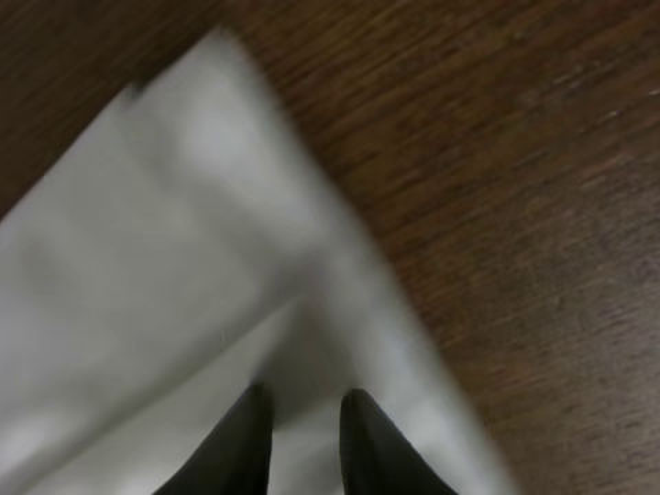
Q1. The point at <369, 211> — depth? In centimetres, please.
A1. about 9.9 cm

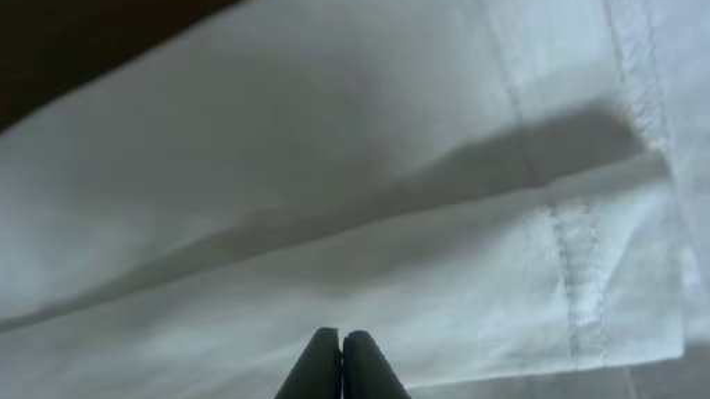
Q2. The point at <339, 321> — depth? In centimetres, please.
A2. about 13.8 cm

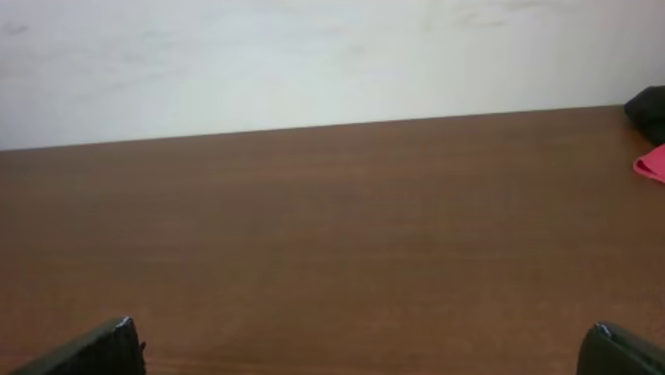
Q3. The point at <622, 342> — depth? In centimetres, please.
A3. about 7.9 cm

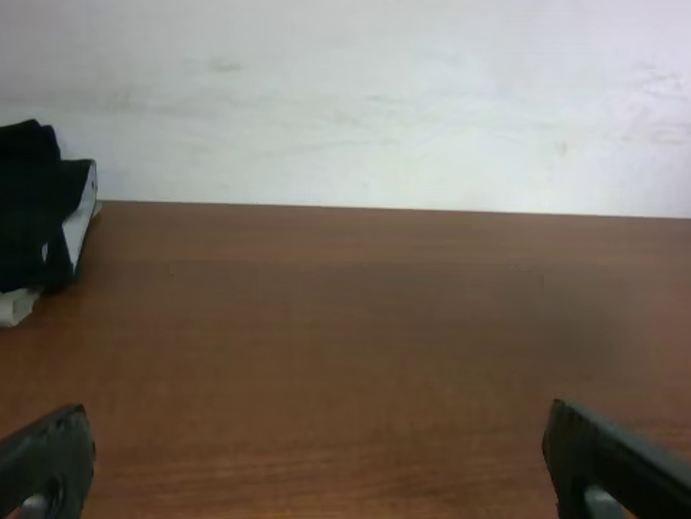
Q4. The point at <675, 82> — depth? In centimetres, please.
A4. about 62.5 cm

